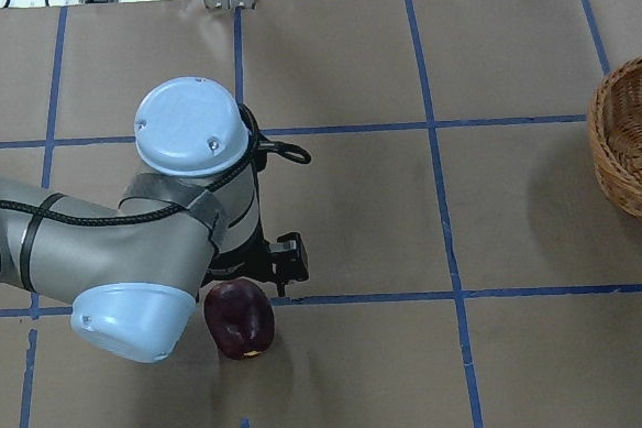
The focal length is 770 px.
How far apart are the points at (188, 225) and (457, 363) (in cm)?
43.7
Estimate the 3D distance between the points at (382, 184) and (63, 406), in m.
0.463
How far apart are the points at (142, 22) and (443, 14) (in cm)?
41.2
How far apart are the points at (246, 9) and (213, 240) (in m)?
0.625
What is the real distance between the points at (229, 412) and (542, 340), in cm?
35.3
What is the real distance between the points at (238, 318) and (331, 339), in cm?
12.5
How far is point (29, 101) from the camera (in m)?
1.024
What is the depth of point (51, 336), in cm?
87.7
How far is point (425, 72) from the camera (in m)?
1.001
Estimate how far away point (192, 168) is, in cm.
52.1
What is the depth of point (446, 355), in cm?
84.5
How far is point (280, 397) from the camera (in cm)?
83.6
